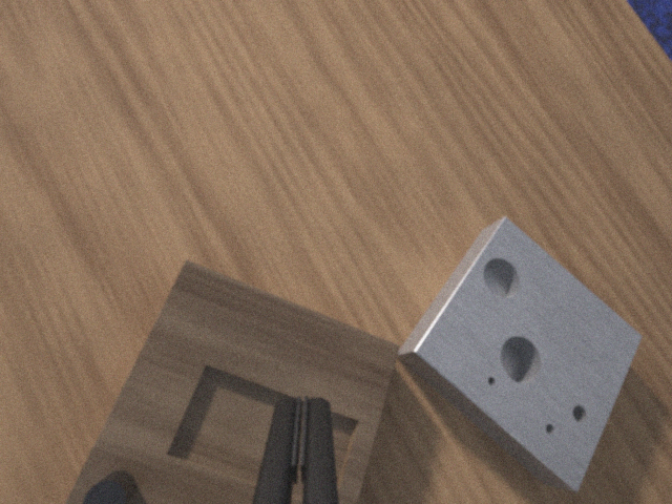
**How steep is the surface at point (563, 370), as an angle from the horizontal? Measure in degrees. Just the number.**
0

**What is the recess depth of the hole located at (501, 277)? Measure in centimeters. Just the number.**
1.1

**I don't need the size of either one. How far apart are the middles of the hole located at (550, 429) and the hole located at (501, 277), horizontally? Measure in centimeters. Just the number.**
8.4

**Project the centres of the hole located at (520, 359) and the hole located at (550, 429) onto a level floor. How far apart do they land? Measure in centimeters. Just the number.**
3.8

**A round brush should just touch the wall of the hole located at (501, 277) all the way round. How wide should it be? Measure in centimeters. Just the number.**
2.4

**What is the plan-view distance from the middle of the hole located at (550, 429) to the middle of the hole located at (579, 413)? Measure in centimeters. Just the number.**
2.2

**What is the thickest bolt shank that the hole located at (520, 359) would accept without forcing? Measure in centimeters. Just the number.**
2.5

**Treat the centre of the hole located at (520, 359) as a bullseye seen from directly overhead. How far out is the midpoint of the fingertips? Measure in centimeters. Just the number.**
14.2

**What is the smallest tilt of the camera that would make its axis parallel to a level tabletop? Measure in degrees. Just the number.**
66

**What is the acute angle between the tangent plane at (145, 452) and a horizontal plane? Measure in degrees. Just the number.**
0

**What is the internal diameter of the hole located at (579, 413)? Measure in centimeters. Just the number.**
0.9

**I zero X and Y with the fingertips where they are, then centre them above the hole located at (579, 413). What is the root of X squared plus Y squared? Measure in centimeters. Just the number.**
17.4

